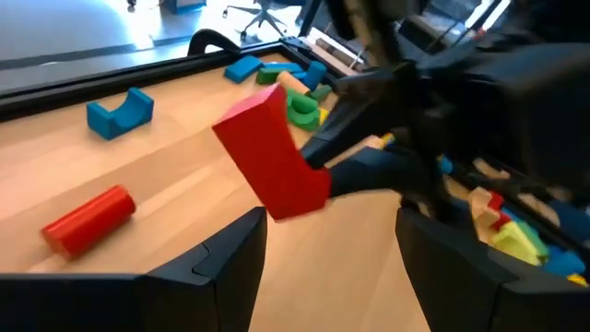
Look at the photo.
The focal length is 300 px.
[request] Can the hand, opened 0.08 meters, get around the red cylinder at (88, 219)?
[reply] yes
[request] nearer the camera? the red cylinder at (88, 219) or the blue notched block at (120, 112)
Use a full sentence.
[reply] Out of the red cylinder at (88, 219) and the blue notched block at (120, 112), closest to the camera is the red cylinder.
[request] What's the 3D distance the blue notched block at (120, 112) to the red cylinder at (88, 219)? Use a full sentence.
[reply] In the real scene, the blue notched block at (120, 112) and the red cylinder at (88, 219) are separated by 14.4 centimeters, point to point.
